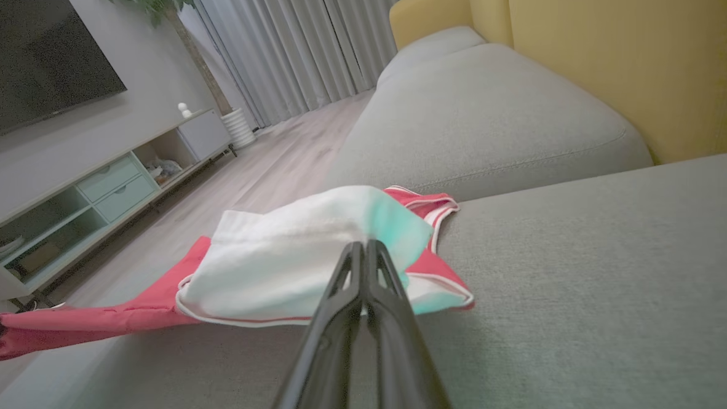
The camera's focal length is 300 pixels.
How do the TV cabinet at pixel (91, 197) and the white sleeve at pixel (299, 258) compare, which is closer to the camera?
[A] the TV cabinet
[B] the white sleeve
[B]
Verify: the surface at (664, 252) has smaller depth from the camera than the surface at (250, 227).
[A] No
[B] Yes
[A]
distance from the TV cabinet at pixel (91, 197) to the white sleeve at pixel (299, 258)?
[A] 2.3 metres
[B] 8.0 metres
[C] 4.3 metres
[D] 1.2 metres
[A]
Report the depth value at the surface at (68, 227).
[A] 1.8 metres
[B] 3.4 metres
[A]
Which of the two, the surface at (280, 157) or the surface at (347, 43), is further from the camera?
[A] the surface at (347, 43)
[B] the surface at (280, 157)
[A]
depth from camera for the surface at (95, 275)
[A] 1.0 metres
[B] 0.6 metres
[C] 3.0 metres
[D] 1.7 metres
[D]
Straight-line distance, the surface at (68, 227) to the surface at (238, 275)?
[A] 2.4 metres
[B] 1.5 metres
[A]
